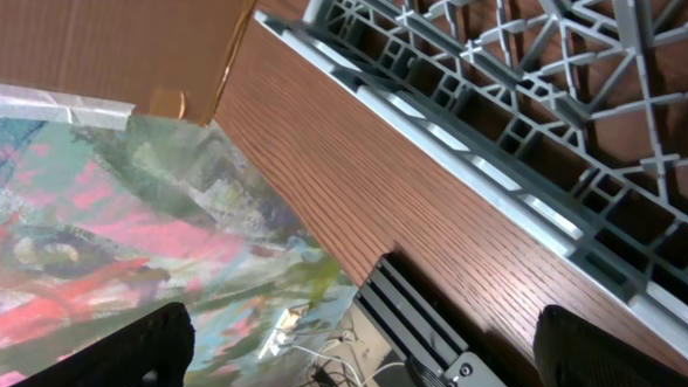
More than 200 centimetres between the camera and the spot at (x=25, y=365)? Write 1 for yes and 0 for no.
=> 0
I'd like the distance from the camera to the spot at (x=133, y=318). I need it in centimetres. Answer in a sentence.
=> The distance between the lens and the spot at (x=133, y=318) is 77 centimetres.
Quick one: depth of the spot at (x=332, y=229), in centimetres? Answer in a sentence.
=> In this image, the depth of the spot at (x=332, y=229) is roughly 41 centimetres.
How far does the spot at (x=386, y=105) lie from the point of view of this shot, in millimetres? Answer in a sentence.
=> From the lens, the spot at (x=386, y=105) is about 240 millimetres away.
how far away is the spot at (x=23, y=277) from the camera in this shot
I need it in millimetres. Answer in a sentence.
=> Looking through the camera, the spot at (x=23, y=277) is about 574 millimetres away.
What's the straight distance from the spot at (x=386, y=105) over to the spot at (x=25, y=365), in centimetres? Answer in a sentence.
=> The distance from the spot at (x=386, y=105) to the spot at (x=25, y=365) is 82 centimetres.
